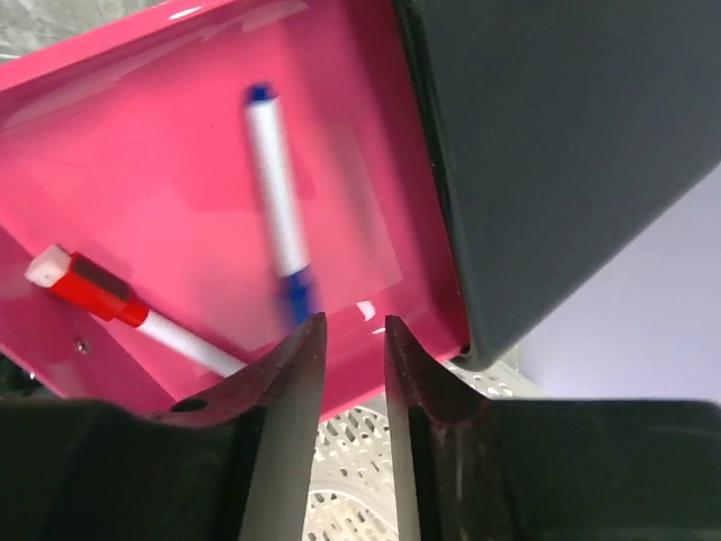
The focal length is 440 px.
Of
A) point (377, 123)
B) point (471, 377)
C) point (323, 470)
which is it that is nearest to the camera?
point (377, 123)

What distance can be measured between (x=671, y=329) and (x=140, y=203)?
469 millimetres

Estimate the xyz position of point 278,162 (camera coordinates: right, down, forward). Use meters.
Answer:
(-0.032, -0.038, 0.159)

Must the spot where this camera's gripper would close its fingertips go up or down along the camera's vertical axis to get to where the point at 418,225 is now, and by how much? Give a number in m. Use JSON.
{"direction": "up", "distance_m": 0.036}

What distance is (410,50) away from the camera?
4.39 inches

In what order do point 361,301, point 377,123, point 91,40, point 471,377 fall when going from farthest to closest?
point 471,377
point 361,301
point 377,123
point 91,40

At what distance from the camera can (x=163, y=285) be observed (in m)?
0.174

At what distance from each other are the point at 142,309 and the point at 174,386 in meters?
0.046

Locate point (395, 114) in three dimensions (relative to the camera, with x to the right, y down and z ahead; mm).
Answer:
(9, -52, 151)

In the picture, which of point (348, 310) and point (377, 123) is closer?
point (377, 123)

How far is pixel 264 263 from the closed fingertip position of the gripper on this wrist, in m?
0.056

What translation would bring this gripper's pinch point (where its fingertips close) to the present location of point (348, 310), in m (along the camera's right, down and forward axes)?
(-0.004, 0.002, 0.063)

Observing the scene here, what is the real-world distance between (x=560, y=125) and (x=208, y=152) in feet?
0.405

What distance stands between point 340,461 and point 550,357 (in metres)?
0.338

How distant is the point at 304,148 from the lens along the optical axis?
0.527 feet

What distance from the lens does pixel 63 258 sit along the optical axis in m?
0.149

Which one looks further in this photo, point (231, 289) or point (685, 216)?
point (685, 216)

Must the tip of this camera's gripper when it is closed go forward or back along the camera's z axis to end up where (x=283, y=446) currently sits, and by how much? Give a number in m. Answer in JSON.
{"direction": "back", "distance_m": 0.070}

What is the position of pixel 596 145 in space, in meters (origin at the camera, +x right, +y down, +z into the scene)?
(0.090, -0.048, 0.174)

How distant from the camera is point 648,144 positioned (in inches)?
7.70

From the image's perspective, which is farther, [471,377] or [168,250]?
[471,377]

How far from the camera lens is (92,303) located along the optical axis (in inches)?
6.13

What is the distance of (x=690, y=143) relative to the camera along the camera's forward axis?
0.713ft

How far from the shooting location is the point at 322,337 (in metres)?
0.134

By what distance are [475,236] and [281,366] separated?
89 millimetres

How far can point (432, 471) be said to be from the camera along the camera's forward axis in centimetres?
5.2

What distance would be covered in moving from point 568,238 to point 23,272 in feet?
0.675
